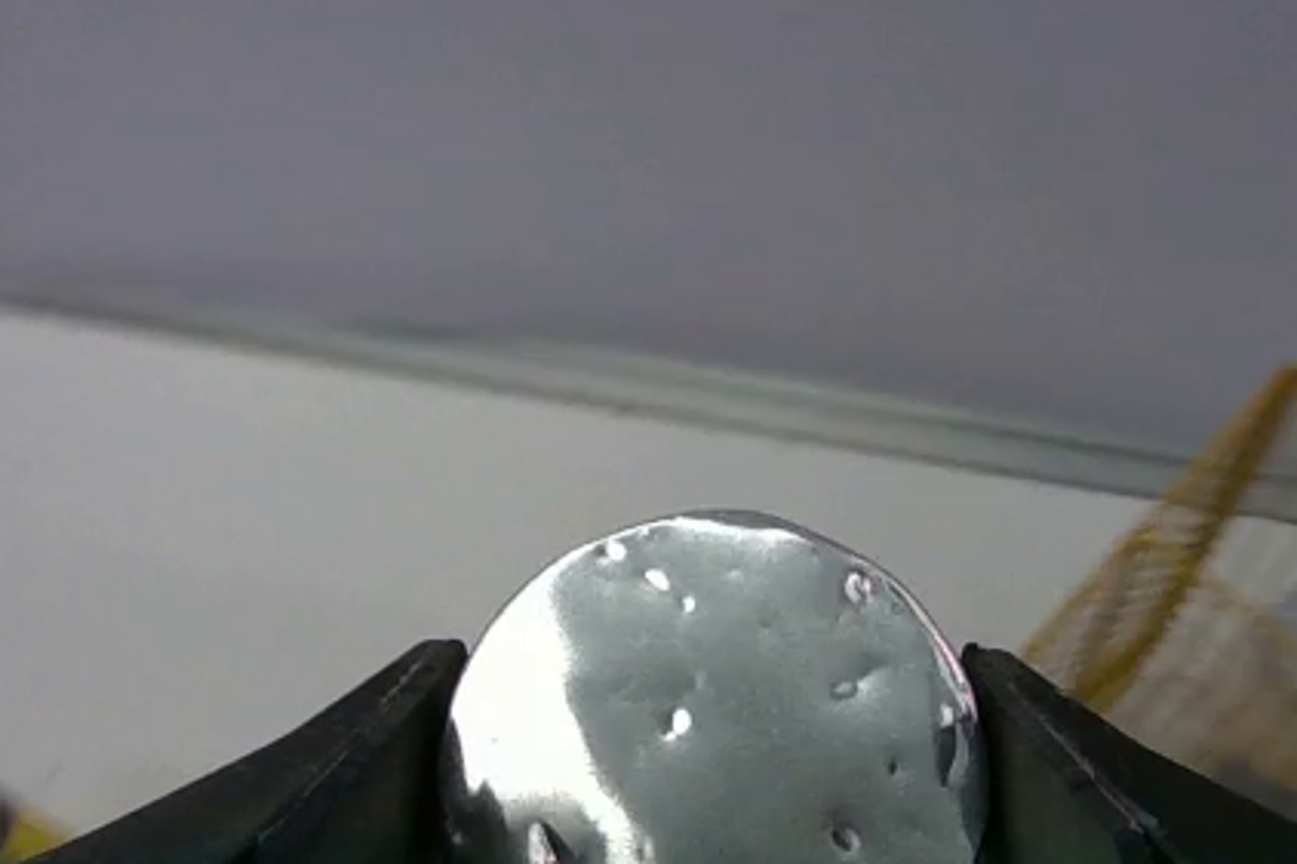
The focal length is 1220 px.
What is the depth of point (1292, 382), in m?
0.42
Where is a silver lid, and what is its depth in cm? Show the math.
Position in the image: (714, 779)
Edge pixels: (444, 793), (985, 793)
Size in the image = 985 - 444 = 541 px
True size ~ 5.4 cm
Distance from the camera = focal length * true size / size in the image = 1220 * 5.4 / 541 = 12.2 cm
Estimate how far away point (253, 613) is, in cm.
64.7
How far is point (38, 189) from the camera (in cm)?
74.3
